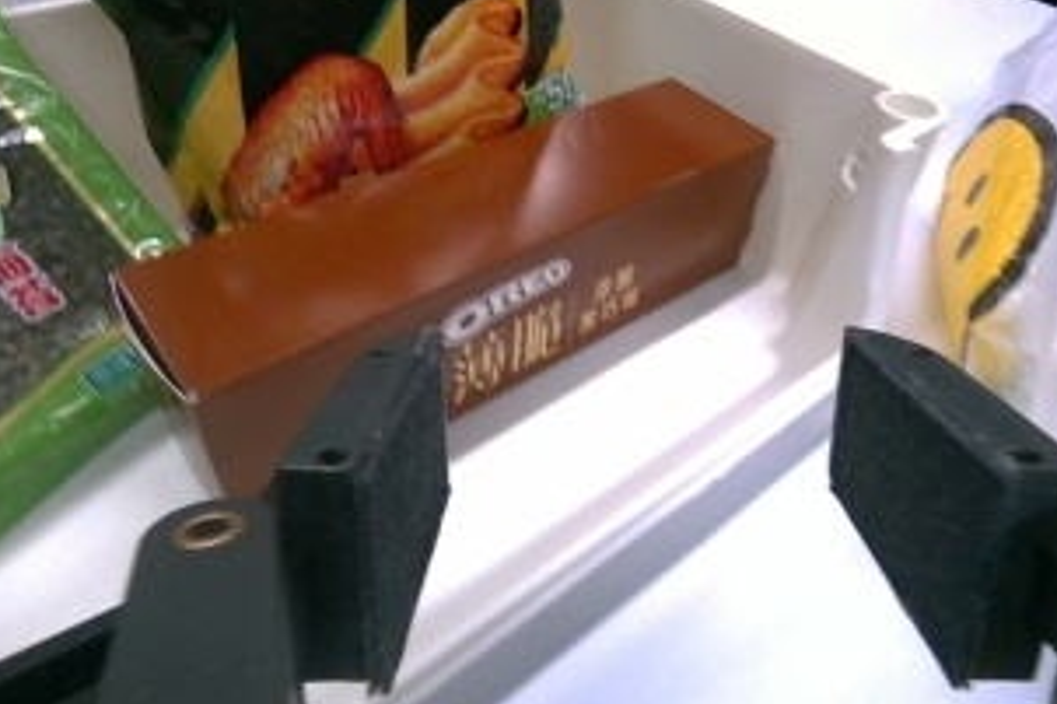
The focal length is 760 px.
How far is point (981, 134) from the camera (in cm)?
26.5
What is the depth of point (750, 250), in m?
0.27
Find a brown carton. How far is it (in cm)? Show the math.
Pixel: (540, 232)
Edges: (424, 161), (503, 386)
Size in pixels = sqrt((503 - 424)^2 + (386 - 161)^2) = 238 px
Physical size ≈ 6.6 cm
Depth = focal length * physical size / size in pixels = 760 * 6.6 / 238 = 21.1 cm
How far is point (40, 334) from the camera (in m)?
0.19
